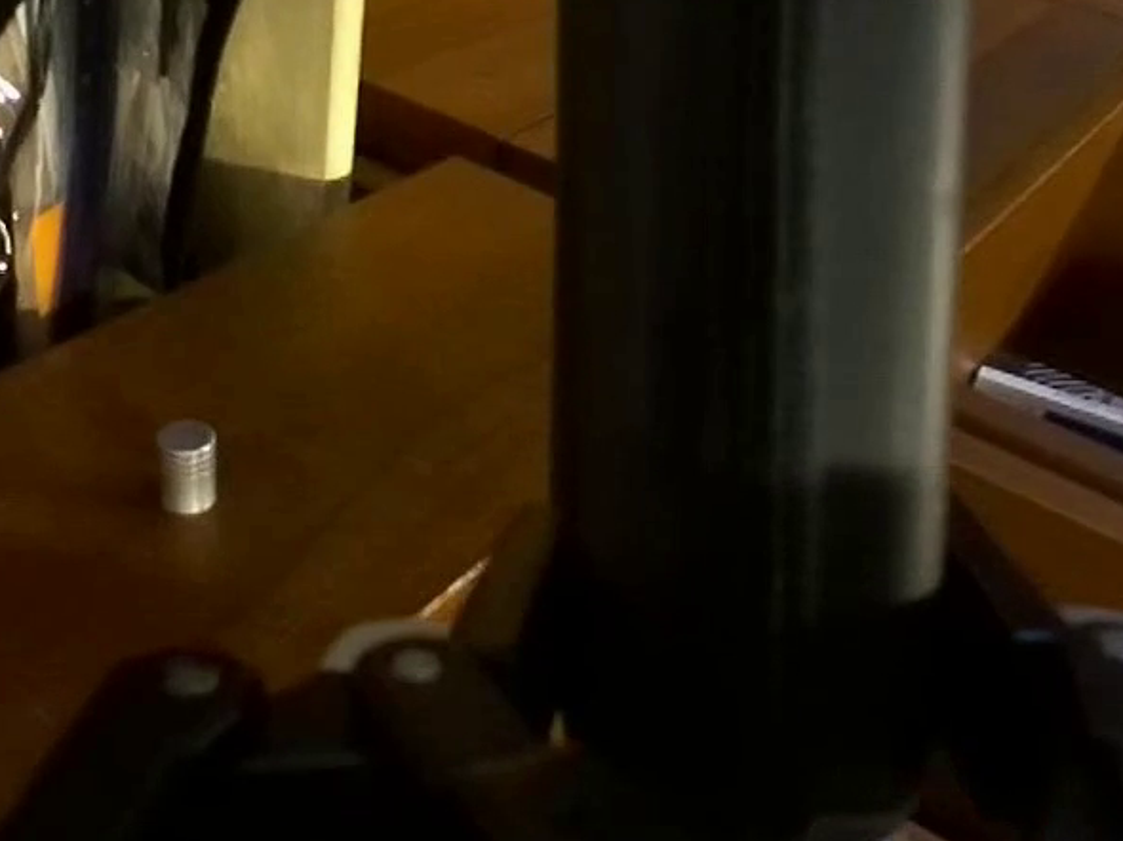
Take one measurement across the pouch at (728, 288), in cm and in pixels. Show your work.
Physical span ≈ 4.0 cm
Edge pixels: (554, 281), (952, 298)
Span in pixels = √((952 - 554)² + (298 - 281)²) = 398 px
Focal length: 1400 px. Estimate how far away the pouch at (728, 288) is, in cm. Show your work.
Distance = focal length × physical span / span in pixels = 1400 × 4.0 / 398 = 14.1 cm
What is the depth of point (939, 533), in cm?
14.5
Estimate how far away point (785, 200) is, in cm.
13.1
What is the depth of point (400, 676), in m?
0.121
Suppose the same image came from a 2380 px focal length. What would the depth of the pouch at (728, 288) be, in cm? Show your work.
Distance = focal length × physical span / span in pixels = 2380 × 4.0 / 398 = 23.9 cm
